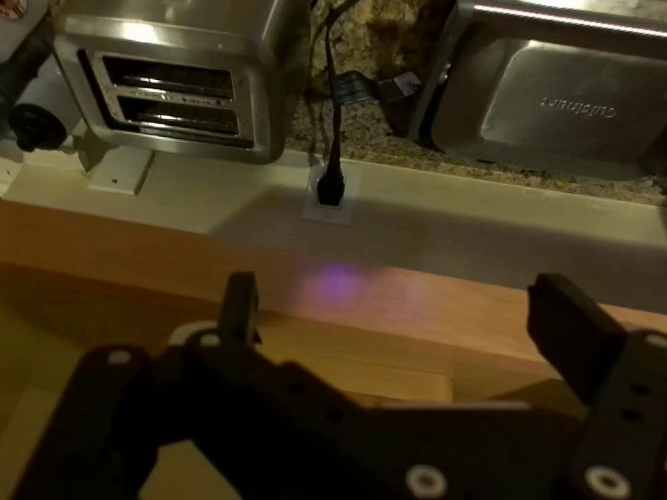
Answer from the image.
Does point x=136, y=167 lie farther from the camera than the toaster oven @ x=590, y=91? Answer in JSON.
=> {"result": true}
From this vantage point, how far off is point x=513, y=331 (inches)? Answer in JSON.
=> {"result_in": 10.8}
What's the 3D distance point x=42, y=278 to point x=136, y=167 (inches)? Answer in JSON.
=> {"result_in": 18.8}
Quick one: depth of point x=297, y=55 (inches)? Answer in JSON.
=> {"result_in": 25.1}
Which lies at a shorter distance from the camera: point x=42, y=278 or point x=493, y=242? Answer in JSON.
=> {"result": "point x=42, y=278"}
